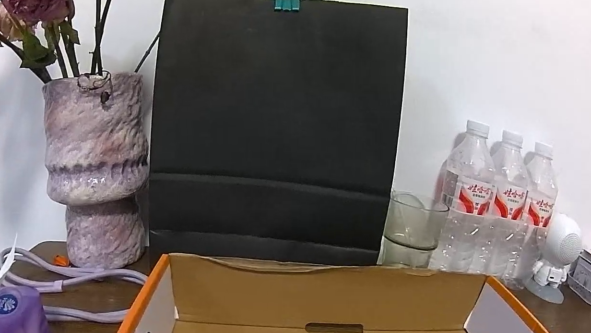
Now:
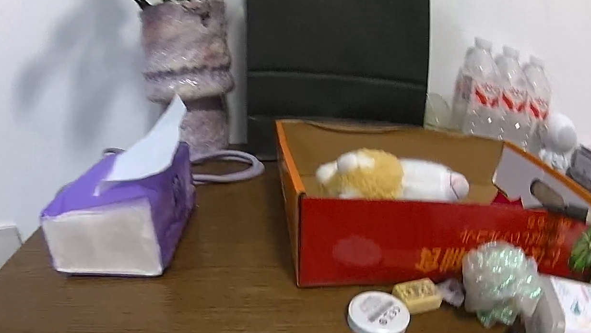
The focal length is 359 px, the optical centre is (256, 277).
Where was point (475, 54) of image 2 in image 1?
[466, 143]
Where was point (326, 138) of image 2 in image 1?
[230, 279]
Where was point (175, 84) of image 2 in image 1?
[69, 185]
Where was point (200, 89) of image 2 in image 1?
[96, 192]
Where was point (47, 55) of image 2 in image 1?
out of view
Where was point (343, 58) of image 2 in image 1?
[274, 158]
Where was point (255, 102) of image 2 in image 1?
[158, 212]
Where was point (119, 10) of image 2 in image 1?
hidden
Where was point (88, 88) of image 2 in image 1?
[12, 164]
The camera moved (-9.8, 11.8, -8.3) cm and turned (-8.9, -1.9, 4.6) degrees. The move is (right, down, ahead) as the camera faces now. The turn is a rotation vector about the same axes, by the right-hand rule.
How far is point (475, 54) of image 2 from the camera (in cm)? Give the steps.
Same point in image 1: (466, 143)
Lens distortion: too large to triangulate
Depth by eye ≈ 42.8 cm
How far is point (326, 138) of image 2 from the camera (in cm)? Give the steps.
Same point in image 1: (230, 279)
Lens distortion: too large to triangulate
Depth by eye ≈ 39.8 cm
